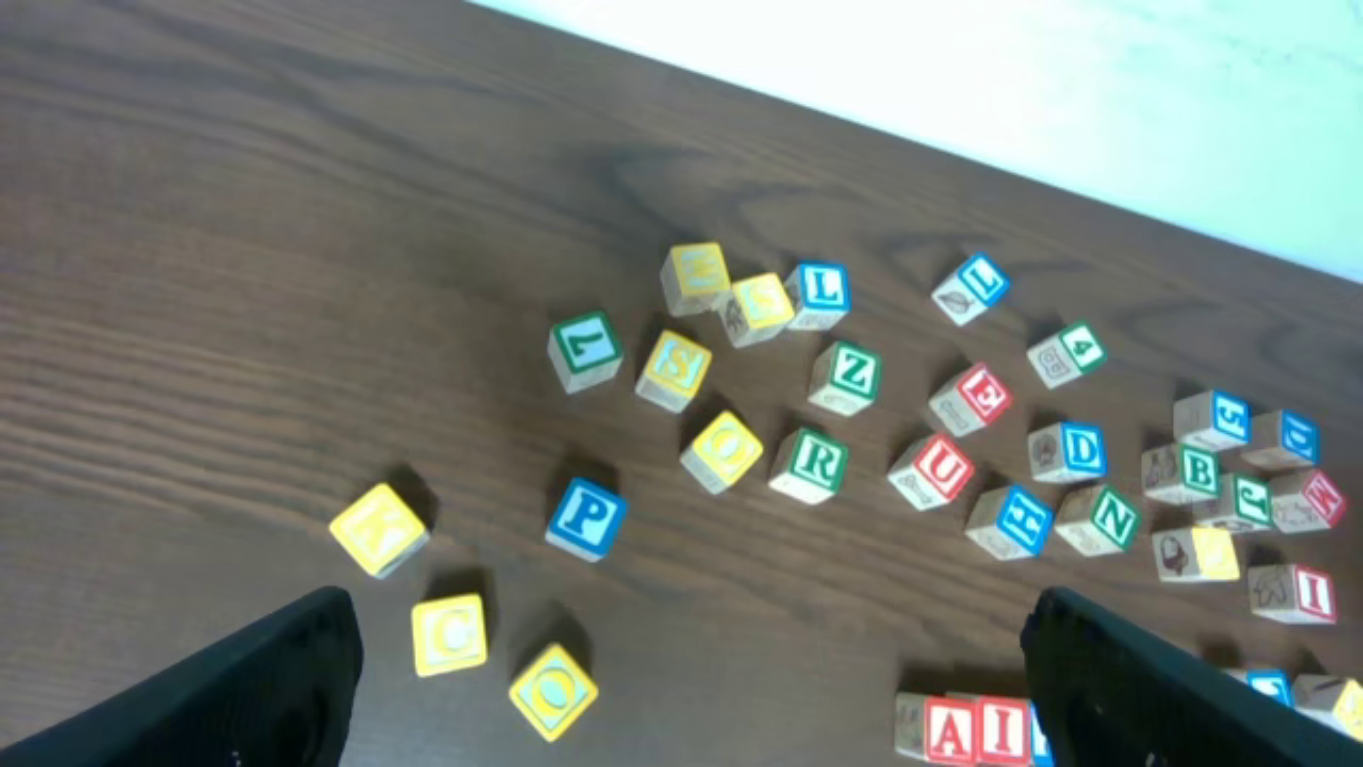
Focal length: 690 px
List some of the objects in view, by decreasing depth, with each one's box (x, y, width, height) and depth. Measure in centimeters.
- blue letter block: [1280, 411, 38, 53], 47.3 cm
- blue letter block: [1212, 392, 38, 53], 46.2 cm
- blue letter block: [958, 254, 51, 53], 44.8 cm
- blue letter block: [1063, 422, 44, 55], 42.2 cm
- yellow letter block: [1152, 526, 87, 56], 41.9 cm
- blue letter block: [784, 262, 68, 68], 41.2 cm
- blue letter block: [1244, 669, 51, 38], 40.0 cm
- yellow letter block: [722, 273, 72, 74], 39.8 cm
- blue letter block: [997, 486, 55, 70], 39.6 cm
- yellow letter block: [660, 243, 70, 72], 39.4 cm
- yellow letter block: [635, 330, 76, 83], 37.4 cm
- yellow letter block: [679, 411, 86, 83], 36.6 cm
- blue letter block: [545, 477, 83, 85], 33.6 cm
- yellow letter block: [330, 484, 100, 96], 31.1 cm
- yellow letter block: [509, 643, 89, 98], 30.8 cm
- yellow letter block: [411, 594, 77, 84], 30.6 cm

